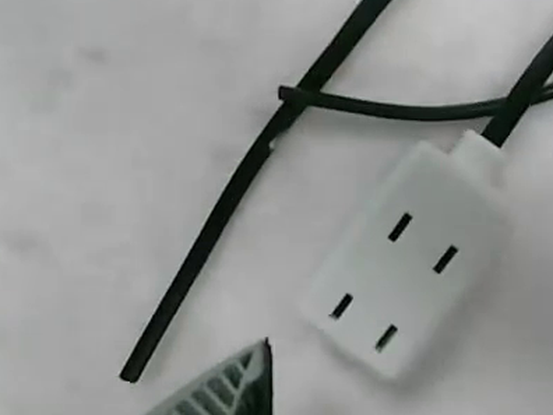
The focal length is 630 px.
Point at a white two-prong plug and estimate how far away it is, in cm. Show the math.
Pixel: (430, 232)
Edge pixels: (342, 350), (494, 147)
Span in the image = sqrt((494 - 342)**2 + (350 - 147)**2) = 254 px
True span ~ 6.4 cm
Depth = focal length * true span / span in the image = 630 * 6.4 / 254 = 15.9 cm
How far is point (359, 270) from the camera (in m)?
0.163
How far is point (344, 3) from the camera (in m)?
0.151
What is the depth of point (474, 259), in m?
0.157
